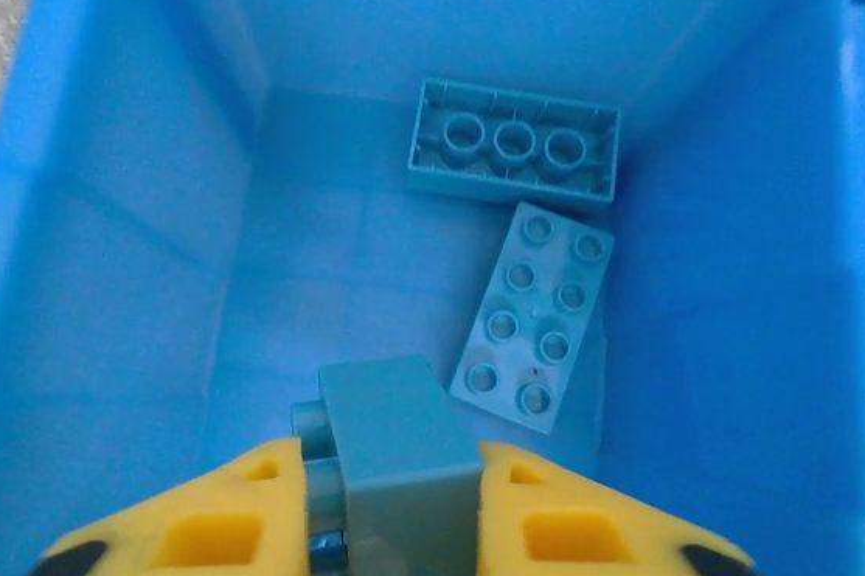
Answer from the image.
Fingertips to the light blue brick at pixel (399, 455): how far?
Around 0.015 m

